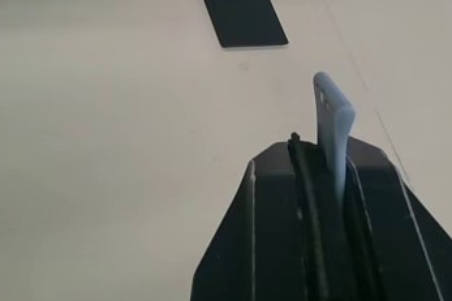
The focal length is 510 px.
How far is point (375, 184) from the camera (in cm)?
7.1
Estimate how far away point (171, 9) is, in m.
0.29
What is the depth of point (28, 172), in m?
0.20
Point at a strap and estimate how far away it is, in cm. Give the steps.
Position in the image: (334, 129)
Edge pixels: (332, 81), (342, 194)
Span in the image = √((342 − 332)² + (194 − 81)²) = 113 px
Physical span ≈ 1.7 cm
Depth = focal length × physical span / span in the image = 510 × 1.7 / 113 = 7.7 cm
